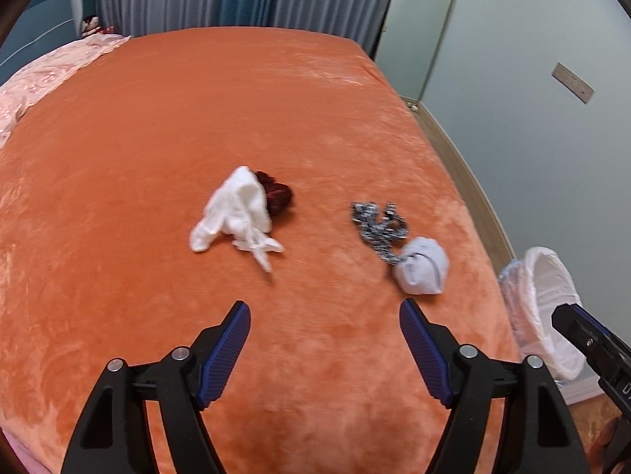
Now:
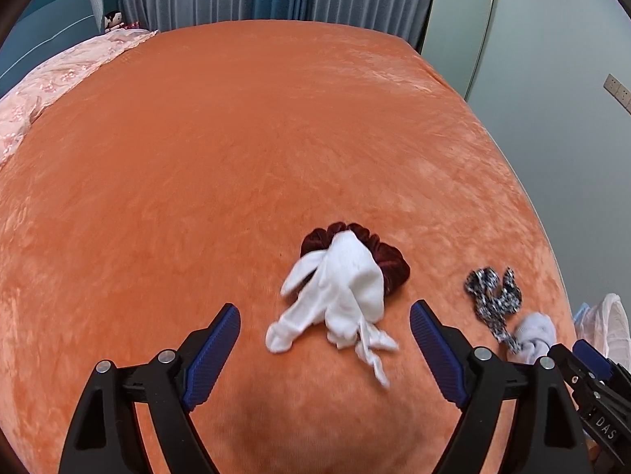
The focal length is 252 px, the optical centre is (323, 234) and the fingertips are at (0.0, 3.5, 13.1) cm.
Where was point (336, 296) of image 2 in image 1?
[231, 203]
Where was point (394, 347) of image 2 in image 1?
[279, 249]
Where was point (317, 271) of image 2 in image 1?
[222, 190]
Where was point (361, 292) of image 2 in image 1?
[249, 202]
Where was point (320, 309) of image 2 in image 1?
[224, 216]
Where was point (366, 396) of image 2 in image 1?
[259, 286]
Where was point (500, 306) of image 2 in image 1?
[382, 231]
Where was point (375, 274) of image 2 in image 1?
[256, 187]
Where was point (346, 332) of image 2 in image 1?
[237, 228]
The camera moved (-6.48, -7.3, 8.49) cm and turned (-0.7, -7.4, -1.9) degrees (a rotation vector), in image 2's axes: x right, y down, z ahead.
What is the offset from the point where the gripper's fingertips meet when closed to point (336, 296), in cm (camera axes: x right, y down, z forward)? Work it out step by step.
In image 1: (231, 203)
Lens distortion: small
Without the rotation = (231, 203) rotated by (0.7, 7.4, 1.9) degrees = (267, 199)
Parallax in y = 199 - 296 = -97 px
Pixels from centre = 199 - 234 = -35 px
Depth = (focal length · move down - pixels from centre · move ahead) / parallax = (252 · (-7.3) - (-35) · 8.49) / (-97) = (-1839.6 - (-297.15)) / (-97) = -1542.45 / (-97) = 15.9 cm
Right of the camera = (x - centre x) · depth / focal length = (336 - 323) · 15.9 / 252 = 0.8 cm
Down from the camera = (y - centre y) · depth / focal length = (296 - 234) · 15.9 / 252 = 3.9 cm
From the fingertips = (right, down, depth) - fingertips = (0.8, 3.9, 15.9) - (0.0, 3.5, 13.1) = (0.8, 0.4, 2.8) cm
Between the fingers? no
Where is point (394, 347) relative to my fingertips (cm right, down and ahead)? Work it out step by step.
In image 1: (279, 249)
Lens distortion: too large to triangulate
Estimated depth ≈ 17.0 cm
Right of the camera ≈ 5.3 cm
Down from the camera ≈ 8.4 cm
From the fingertips = (right, down, depth) - fingertips = (5.3, 8.4, 17.0) - (0.0, 3.5, 13.1) = (5.3, 4.9, 3.9) cm
Between the fingers? no
